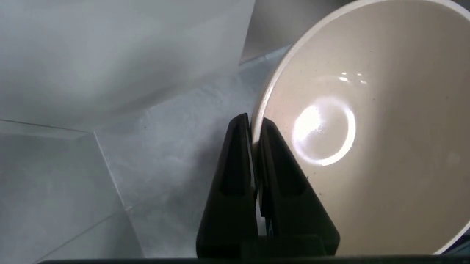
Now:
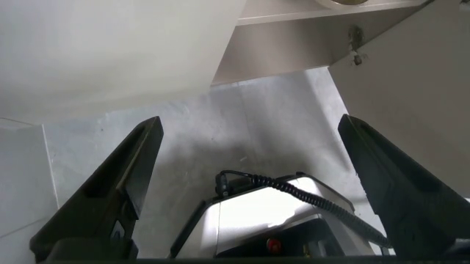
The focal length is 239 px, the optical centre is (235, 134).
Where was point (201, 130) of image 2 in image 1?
[237, 111]
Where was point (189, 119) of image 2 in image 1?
[223, 102]
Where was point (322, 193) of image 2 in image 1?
hidden
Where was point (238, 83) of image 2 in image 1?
[264, 56]
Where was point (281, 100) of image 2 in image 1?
hidden
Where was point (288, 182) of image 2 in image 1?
hidden
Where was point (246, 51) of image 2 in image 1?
[268, 21]
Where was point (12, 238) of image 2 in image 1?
[93, 232]
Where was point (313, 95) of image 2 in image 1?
hidden
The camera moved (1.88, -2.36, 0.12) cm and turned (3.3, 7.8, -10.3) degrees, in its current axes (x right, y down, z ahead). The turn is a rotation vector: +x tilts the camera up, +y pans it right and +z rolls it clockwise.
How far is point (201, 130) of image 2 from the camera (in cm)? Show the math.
Same point in image 1: (237, 111)
Lens distortion: small
Without the rotation = (237, 111) rotated by (-3.3, -7.8, 10.3) degrees = (207, 122)
Disparity in y = 122 - 130 = -8 px, too small to triangulate
Depth by eye ≈ 69.8 cm
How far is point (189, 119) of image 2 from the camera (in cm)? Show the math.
Same point in image 1: (223, 102)
Lens distortion: small
Without the rotation = (223, 102) rotated by (-3.3, -7.8, 10.3) degrees = (195, 111)
Disparity in y = 111 - 119 = -8 px, too small to triangulate
Depth by eye ≈ 68.8 cm
